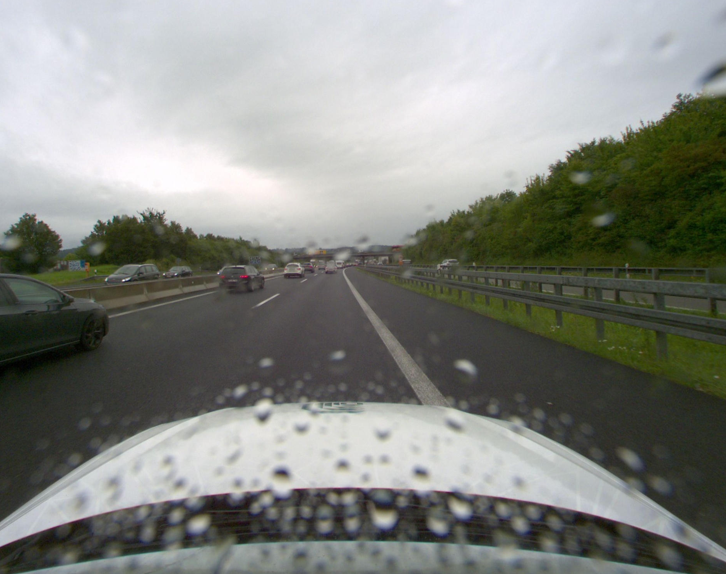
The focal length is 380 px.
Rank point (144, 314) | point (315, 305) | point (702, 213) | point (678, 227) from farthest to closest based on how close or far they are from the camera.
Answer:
1. point (678, 227)
2. point (702, 213)
3. point (315, 305)
4. point (144, 314)

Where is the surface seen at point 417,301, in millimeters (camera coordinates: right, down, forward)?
(1951, 524, 14339)

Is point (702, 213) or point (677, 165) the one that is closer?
point (702, 213)

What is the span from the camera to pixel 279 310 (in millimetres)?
12223

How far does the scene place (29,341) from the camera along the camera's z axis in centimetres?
497

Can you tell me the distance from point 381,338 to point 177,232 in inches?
3049

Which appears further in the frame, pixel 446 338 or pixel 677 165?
pixel 677 165

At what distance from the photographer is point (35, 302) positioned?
507 cm

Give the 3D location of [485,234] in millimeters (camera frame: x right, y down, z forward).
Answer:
(17932, -7876, 57553)

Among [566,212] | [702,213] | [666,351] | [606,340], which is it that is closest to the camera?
[666,351]

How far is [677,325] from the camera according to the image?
5711 mm

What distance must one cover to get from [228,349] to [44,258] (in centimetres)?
5175

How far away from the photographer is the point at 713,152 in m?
25.1

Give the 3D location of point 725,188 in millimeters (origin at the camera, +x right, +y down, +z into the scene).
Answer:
(20536, -5646, 23242)

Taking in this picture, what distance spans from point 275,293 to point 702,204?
2540 centimetres

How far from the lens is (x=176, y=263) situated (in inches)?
2656

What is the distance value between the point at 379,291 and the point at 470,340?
1280 cm

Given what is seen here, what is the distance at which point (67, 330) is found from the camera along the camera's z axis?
5770mm

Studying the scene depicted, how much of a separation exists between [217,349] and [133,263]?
52.3 m

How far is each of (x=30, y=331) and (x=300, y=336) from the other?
14.8ft

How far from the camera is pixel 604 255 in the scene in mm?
31848

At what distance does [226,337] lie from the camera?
7623 millimetres

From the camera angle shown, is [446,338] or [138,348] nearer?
[138,348]
